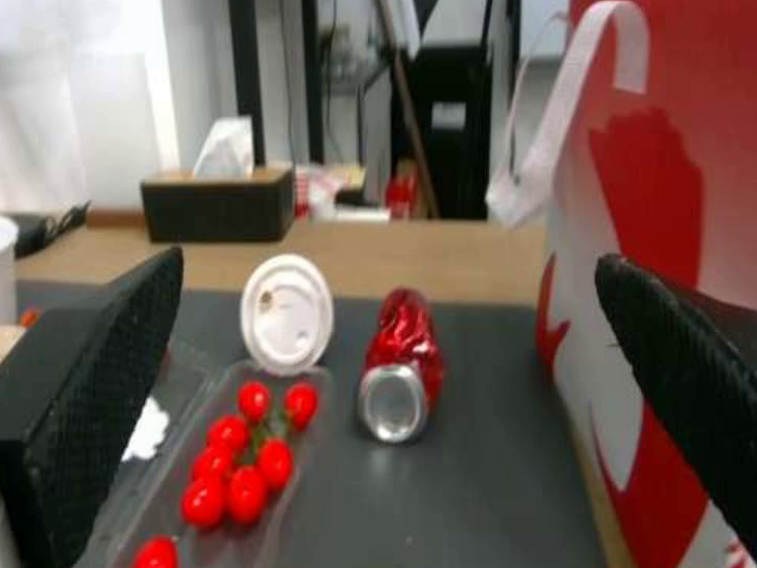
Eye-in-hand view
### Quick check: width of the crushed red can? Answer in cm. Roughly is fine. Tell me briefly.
7 centimeters

